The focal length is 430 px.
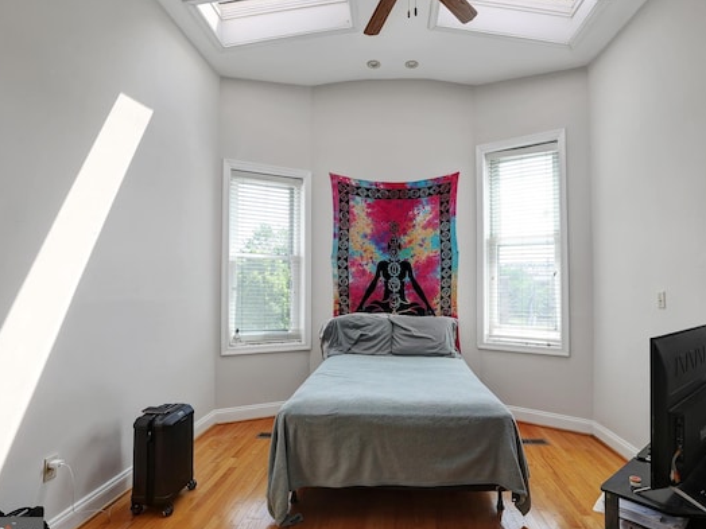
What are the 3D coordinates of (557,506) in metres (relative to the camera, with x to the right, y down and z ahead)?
(1.14, 1.35, 2.33)

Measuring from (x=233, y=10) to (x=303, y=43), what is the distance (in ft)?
1.89

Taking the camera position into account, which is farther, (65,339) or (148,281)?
(148,281)

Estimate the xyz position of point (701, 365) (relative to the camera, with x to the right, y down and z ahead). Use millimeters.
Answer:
(1496, 433, 1748)

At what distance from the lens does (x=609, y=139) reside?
3211 millimetres

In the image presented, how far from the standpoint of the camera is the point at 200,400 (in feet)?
11.9

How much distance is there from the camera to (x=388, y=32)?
3.32 metres

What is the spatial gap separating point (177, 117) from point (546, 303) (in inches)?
133

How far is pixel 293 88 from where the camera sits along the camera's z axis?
4219mm

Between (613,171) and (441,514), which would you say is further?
(613,171)

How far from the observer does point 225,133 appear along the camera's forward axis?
159 inches

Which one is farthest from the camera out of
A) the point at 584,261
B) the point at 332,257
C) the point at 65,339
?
the point at 332,257

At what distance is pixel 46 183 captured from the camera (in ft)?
7.04

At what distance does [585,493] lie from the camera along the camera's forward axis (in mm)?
2470

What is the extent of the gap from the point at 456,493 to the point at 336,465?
2.72ft

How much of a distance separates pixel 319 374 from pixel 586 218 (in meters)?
2.55

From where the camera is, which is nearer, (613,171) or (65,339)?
(65,339)

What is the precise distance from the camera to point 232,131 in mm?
4047

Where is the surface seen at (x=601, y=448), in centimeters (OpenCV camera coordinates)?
(187, 139, 312)

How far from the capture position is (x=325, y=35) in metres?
3.34

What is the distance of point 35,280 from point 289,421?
1.37m

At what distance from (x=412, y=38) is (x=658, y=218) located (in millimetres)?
2244

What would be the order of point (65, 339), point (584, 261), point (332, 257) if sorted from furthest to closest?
point (332, 257) → point (584, 261) → point (65, 339)
